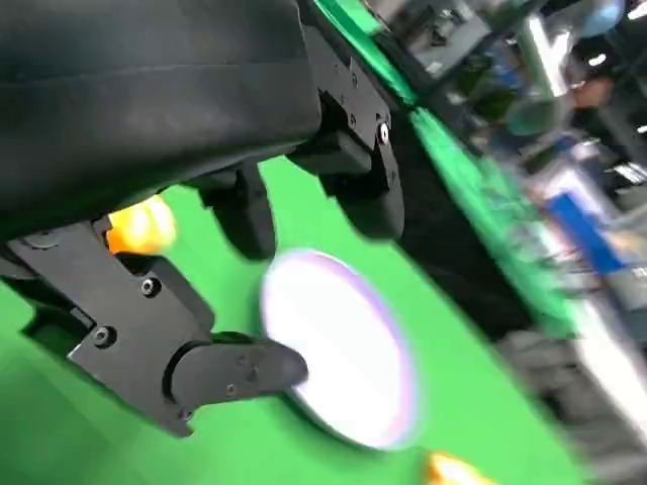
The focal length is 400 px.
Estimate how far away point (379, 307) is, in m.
0.459
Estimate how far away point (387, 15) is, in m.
1.491
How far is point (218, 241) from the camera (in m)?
0.353
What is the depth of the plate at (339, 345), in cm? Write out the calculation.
Actual size ≈ 19.6 cm
Edges: (298, 250), (382, 449)
Apparent size = sqrt((382 - 298)^2 + (449 - 250)^2) = 216 px
Distance from the camera = focal length * actual size / apparent size = 400 * 19.6 / 216 = 36.3 cm
